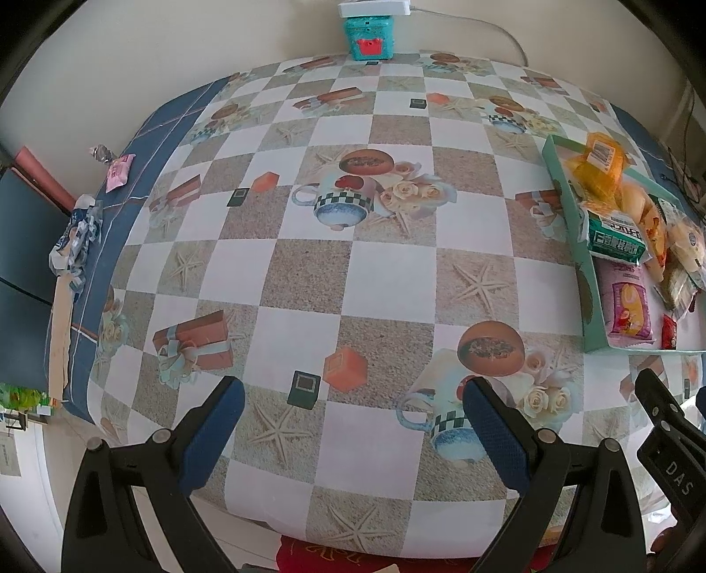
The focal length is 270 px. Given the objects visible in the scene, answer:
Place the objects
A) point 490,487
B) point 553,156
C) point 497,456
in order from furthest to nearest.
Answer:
point 553,156
point 490,487
point 497,456

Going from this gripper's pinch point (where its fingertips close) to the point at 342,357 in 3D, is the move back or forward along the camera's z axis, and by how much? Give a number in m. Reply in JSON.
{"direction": "forward", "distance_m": 0.053}

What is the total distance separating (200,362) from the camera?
19.8 cm

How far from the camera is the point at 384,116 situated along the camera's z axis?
0.261 metres

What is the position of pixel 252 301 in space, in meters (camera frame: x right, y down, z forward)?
(-0.080, -0.001, 0.208)

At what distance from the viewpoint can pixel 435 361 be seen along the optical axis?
174mm

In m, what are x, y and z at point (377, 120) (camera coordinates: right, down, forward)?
(0.030, -0.211, 0.260)

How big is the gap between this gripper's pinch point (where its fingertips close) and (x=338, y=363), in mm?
54

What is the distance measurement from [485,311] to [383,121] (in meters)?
0.236

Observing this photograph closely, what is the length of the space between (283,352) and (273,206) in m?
0.138

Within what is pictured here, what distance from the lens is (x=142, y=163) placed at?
0.335 m

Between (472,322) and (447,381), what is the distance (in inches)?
1.79

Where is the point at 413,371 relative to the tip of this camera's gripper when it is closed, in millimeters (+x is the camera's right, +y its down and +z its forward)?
(41, 11, 43)

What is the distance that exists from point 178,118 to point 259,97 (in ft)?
0.693

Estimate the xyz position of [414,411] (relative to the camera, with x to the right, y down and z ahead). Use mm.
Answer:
(41, 71, 164)

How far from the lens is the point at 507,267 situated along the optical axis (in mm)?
187

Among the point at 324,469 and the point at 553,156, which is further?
the point at 553,156

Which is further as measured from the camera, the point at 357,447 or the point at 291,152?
the point at 291,152

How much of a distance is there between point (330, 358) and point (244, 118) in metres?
0.362

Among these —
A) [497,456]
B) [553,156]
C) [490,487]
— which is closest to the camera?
[497,456]

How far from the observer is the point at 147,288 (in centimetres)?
23.3

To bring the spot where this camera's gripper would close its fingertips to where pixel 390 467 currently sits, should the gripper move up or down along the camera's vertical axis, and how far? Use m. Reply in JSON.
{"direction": "down", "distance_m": 0.074}

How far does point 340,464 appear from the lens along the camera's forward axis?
0.523ft

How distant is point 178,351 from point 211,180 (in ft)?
0.658

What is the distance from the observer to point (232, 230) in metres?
0.235

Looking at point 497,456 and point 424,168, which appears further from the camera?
point 424,168

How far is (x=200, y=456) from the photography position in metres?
0.064
